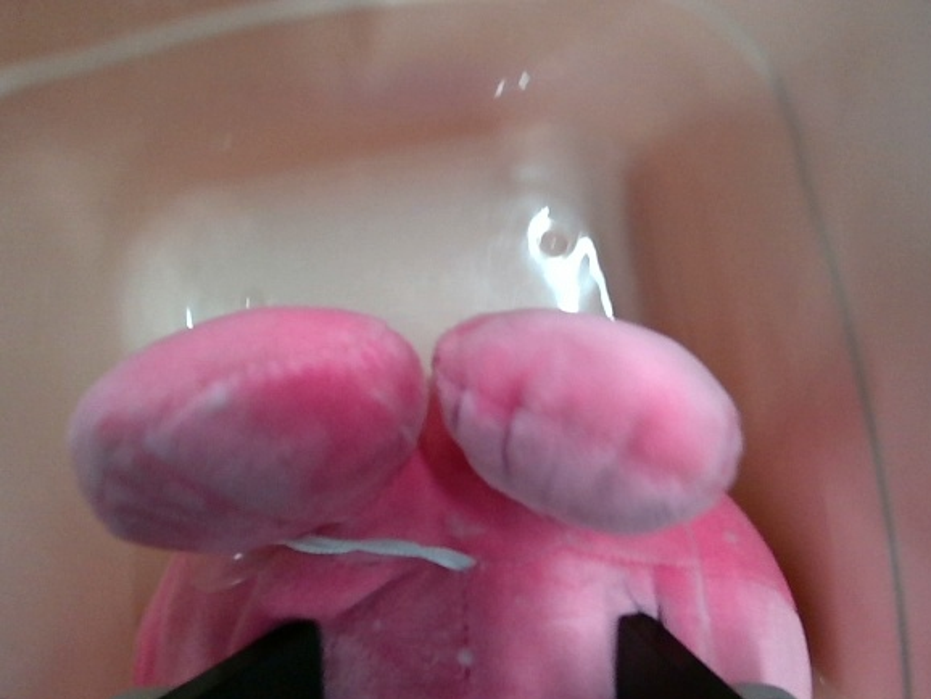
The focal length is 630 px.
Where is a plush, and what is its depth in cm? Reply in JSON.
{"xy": [467, 522], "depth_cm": 15.1}
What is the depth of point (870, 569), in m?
0.170
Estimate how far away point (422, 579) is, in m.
0.146
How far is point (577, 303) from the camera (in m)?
0.234
